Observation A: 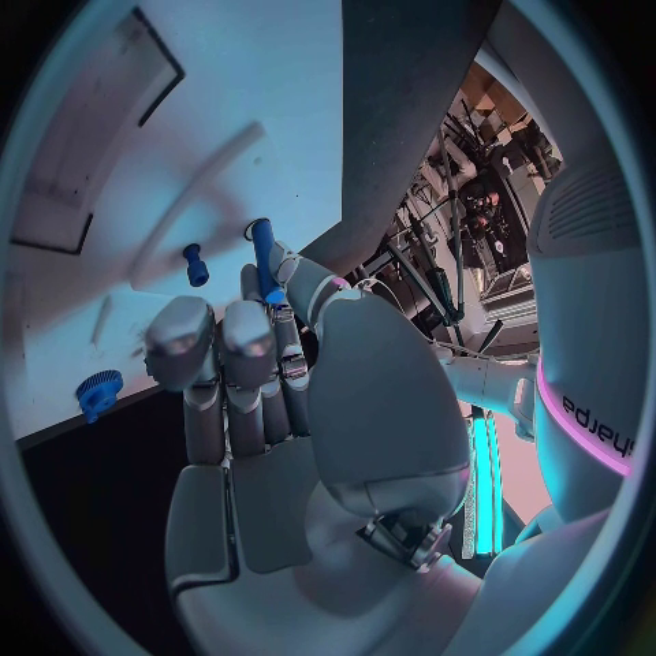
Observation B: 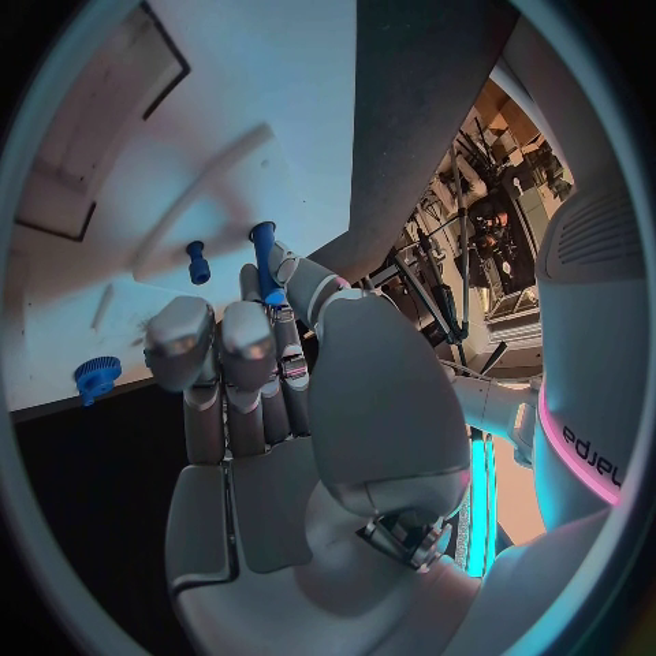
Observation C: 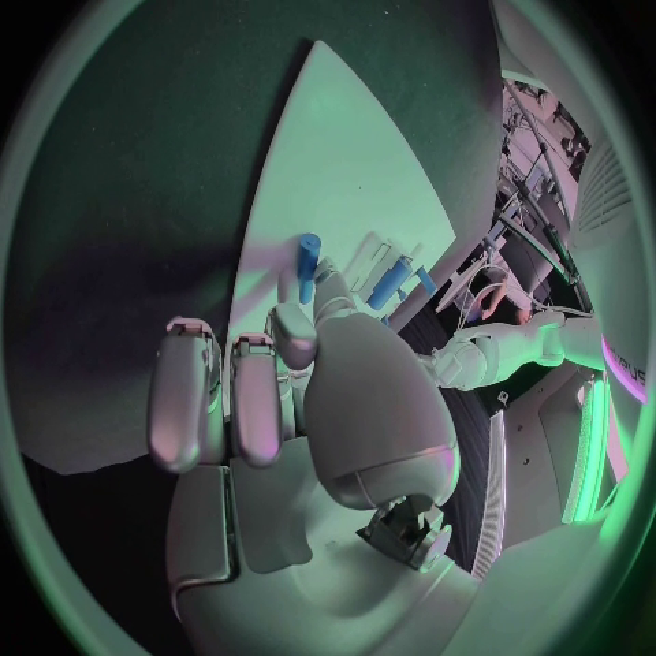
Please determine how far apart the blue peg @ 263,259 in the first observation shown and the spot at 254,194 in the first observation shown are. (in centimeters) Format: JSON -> {"estimate_cm": 3.4}
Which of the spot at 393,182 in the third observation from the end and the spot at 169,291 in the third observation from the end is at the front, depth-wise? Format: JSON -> {"estimate": "spot at 169,291 in the third observation from the end"}
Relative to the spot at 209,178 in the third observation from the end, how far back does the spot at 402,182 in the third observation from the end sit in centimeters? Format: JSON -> {"estimate_cm": 15.6}
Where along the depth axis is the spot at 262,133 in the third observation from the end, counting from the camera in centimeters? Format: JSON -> {"estimate_cm": 7.0}
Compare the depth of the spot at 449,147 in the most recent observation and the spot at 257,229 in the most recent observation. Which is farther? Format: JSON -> {"estimate": "spot at 449,147 in the most recent observation"}
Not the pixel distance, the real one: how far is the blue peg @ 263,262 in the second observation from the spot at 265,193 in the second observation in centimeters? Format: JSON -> {"estimate_cm": 3.5}
